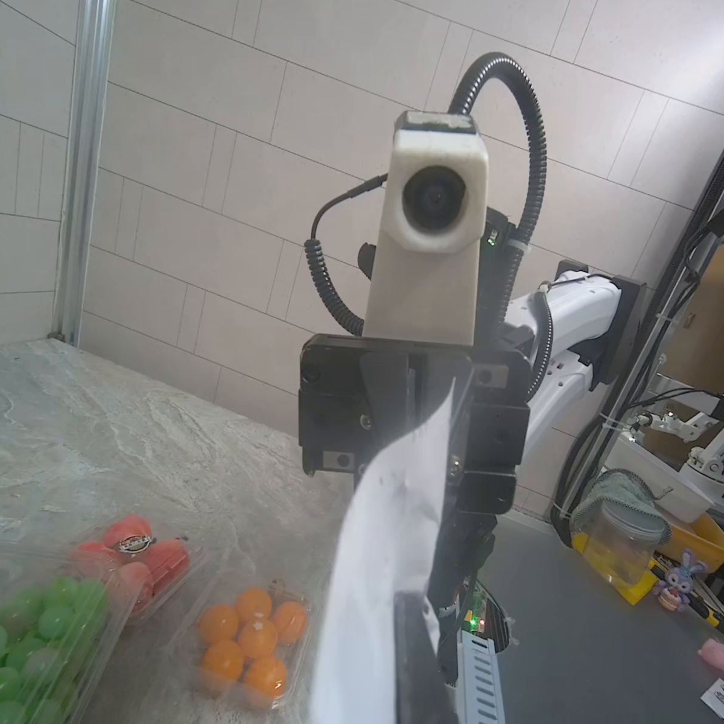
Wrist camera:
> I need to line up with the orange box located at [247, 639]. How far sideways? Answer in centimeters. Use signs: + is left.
12
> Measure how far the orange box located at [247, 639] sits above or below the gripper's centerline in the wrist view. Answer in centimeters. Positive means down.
23
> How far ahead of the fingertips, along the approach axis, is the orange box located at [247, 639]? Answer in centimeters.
14
